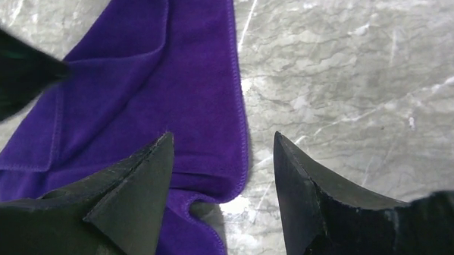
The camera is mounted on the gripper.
How far in front of the end effector tip, along its axis, is the plain purple terry towel @ <154, 64> (cm)? 13.0
What left-right shift would put the TCP in line with the plain purple terry towel @ <154, 64> (cm)? Use signs: + is right. -7.0
